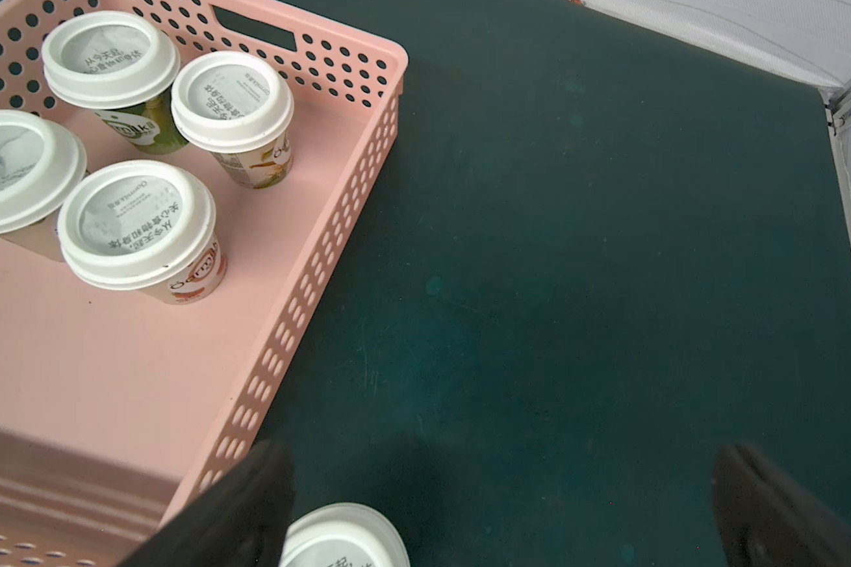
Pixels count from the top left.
Swinging the camera left or right would put the white-lidded yogurt cup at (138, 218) farther from the centre of view. Which is it? right
To move the white-lidded yogurt cup toward the middle of the image, do I slide it left or right? right
